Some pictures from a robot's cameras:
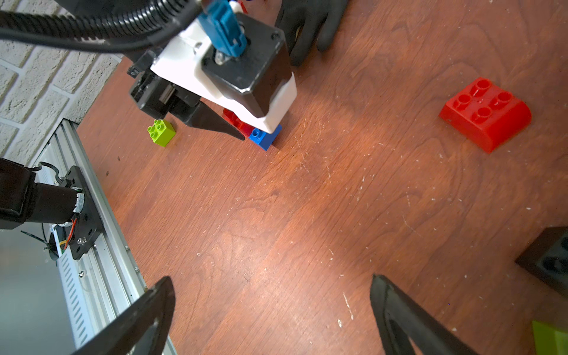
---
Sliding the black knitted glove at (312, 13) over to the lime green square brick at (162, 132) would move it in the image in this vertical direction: down.
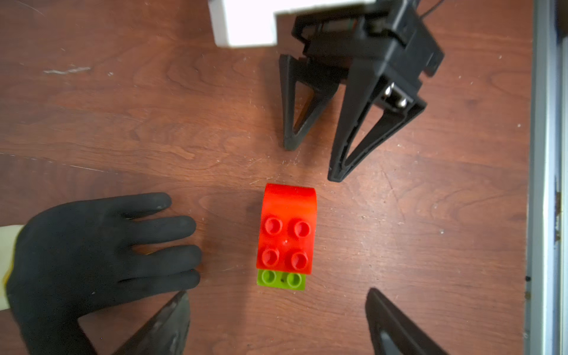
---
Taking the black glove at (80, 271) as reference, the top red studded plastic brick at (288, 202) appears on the right side in the photo.
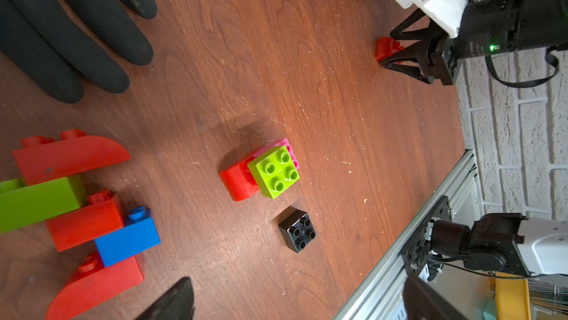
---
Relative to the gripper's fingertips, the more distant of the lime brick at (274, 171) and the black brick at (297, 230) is the black brick.
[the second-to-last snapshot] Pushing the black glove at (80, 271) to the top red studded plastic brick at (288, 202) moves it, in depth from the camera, closer
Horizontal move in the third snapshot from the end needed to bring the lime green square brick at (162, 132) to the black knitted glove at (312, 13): right.
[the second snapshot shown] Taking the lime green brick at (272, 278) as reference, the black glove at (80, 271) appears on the left side in the photo.
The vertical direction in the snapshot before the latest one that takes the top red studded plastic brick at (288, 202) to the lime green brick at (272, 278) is down.
